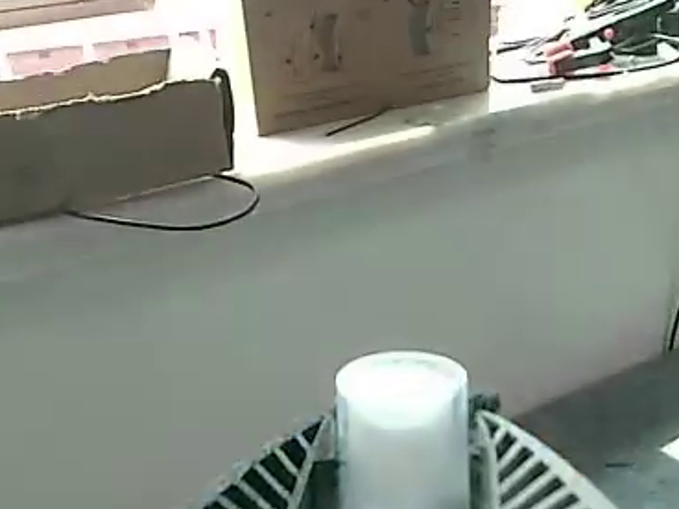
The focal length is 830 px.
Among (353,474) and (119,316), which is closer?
(353,474)

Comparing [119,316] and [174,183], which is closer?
[174,183]

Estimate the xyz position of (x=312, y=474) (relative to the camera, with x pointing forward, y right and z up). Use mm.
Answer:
(121, -4, -32)

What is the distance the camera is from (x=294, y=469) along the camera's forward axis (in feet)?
0.401

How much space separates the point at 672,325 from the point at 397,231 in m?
0.337

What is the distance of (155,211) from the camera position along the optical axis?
436 mm

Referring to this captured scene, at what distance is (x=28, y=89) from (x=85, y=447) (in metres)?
0.209

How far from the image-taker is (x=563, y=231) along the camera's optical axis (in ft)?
2.144

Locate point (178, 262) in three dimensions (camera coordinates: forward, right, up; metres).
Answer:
(0.495, -0.095, -0.005)

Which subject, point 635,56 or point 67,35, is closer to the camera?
point 635,56

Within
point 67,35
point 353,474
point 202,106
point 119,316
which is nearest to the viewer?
point 353,474

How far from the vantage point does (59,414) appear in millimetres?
483

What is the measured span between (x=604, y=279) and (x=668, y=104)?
148mm

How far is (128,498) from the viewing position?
1.699ft

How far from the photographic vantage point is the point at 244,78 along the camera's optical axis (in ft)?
1.787

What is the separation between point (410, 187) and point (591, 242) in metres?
0.193

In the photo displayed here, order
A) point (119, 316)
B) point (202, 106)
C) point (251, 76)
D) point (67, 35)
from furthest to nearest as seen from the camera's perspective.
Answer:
point (67, 35) > point (251, 76) > point (119, 316) > point (202, 106)

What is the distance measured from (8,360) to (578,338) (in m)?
0.450

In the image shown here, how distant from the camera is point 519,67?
0.686m

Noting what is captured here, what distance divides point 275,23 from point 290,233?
0.130 meters

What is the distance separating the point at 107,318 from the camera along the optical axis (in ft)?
1.582

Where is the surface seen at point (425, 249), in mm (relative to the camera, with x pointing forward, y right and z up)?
(588, 61, 3)

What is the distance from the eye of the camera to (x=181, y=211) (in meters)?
0.441
